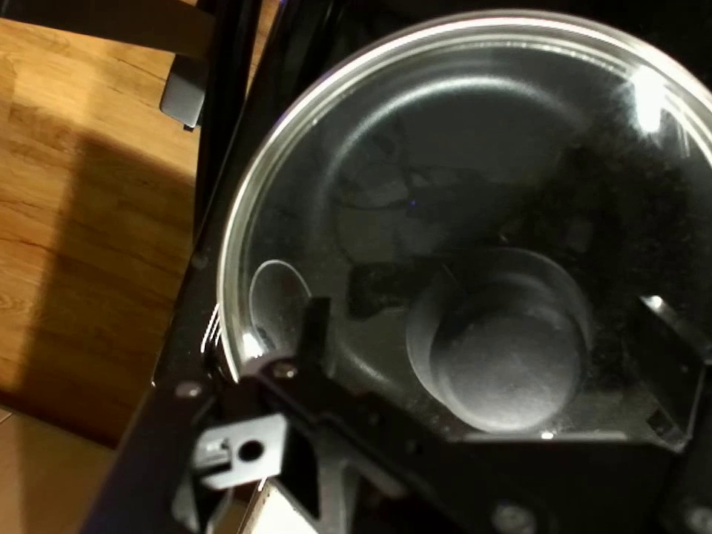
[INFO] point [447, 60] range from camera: 180 millimeters
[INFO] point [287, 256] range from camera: 210 millimeters
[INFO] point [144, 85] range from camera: 1163 millimeters
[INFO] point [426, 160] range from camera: 198 millimeters
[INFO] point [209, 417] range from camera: 102 millimeters
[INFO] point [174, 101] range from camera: 1124 millimeters
